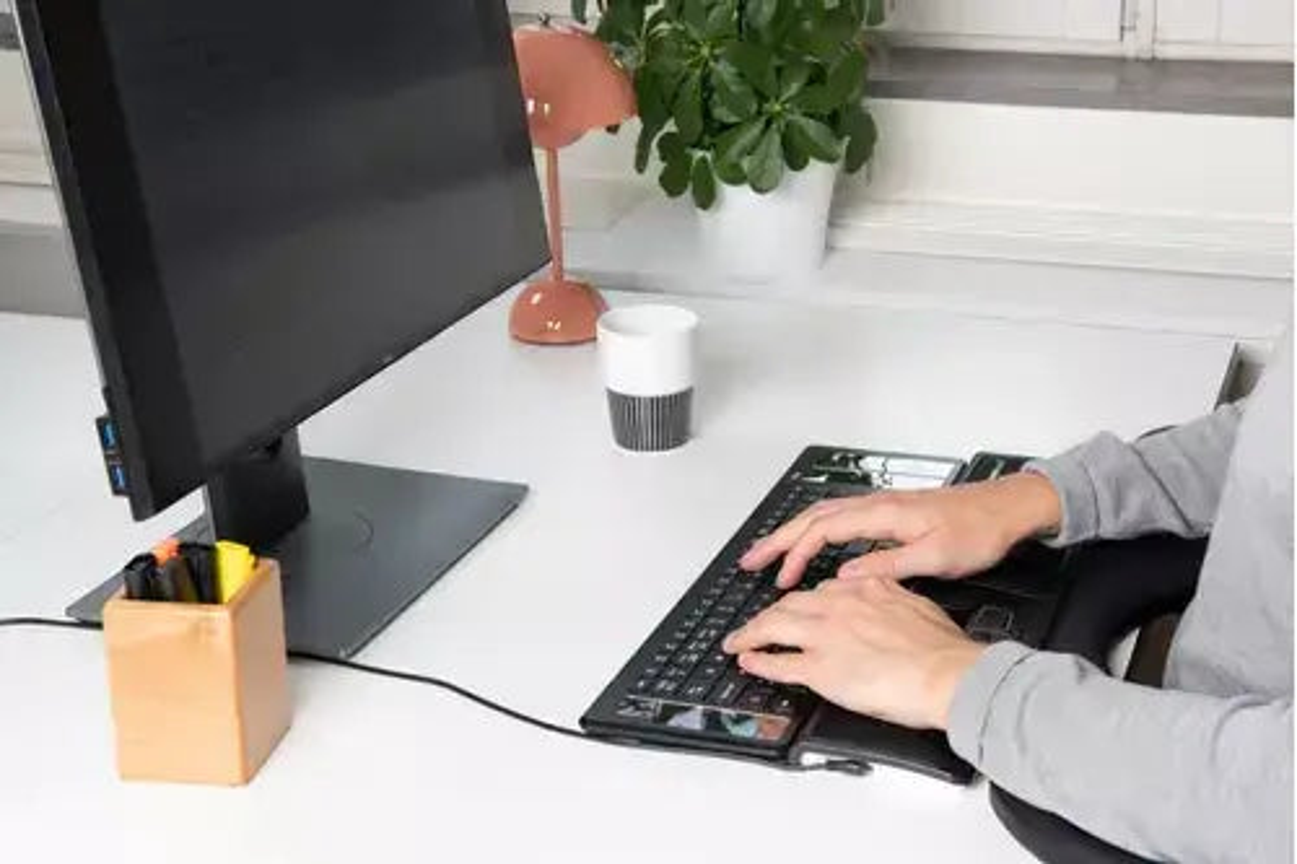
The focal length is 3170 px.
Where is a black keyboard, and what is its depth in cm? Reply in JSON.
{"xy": [727, 603], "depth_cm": 207.7}
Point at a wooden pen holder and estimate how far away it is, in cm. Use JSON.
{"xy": [198, 683], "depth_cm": 187.6}
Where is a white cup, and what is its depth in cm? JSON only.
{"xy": [649, 374], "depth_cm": 234.6}
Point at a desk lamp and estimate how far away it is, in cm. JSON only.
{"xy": [559, 123], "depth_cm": 256.8}
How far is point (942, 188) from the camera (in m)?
3.010
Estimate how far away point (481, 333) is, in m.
2.690
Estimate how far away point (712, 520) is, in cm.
224.0
